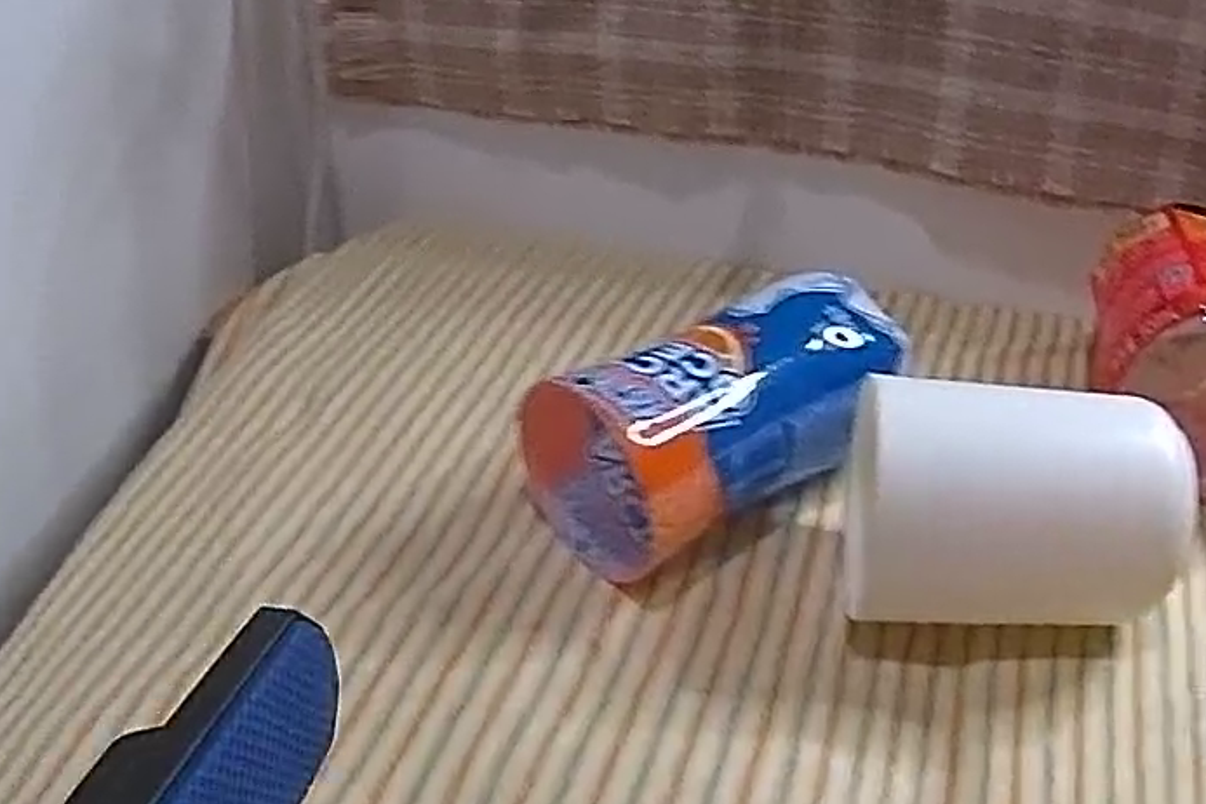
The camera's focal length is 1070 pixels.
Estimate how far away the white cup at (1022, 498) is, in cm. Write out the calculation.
Actual span: about 6.8 cm
Edge pixels: (1014, 623), (1029, 389)
Apparent span = sqrt((1029 - 1014)^2 + (623 - 389)^2) = 234 px
Depth = focal length * actual span / apparent span = 1070 * 6.8 / 234 = 31.1 cm
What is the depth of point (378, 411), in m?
0.388
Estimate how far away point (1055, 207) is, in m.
0.450
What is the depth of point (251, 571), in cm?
31.0
